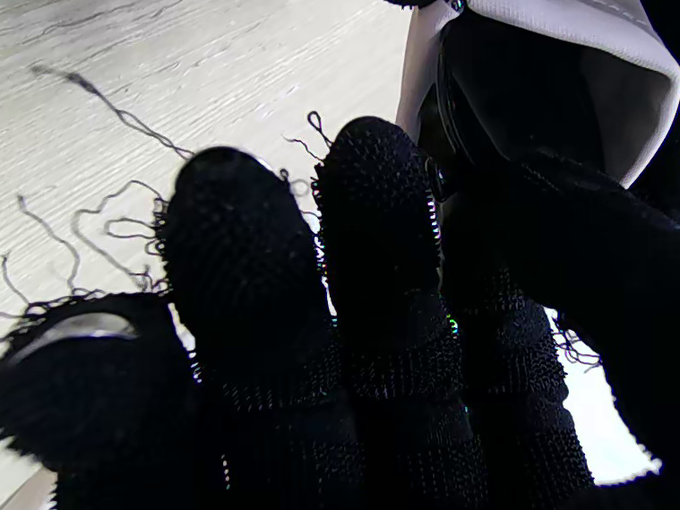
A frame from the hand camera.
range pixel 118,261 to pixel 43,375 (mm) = 276
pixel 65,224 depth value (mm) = 274
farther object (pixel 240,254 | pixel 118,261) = pixel 118,261
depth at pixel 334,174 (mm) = 87
